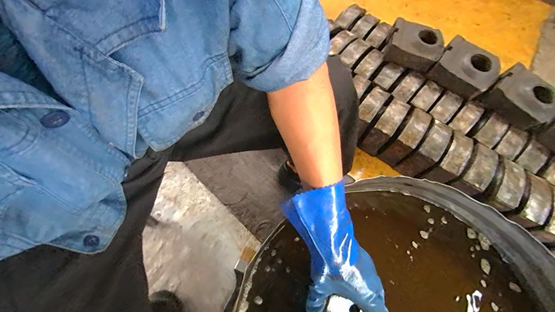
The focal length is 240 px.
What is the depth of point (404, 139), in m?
0.825
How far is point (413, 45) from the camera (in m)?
0.858
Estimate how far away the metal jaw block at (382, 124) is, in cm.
87.5
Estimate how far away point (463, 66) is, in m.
0.820
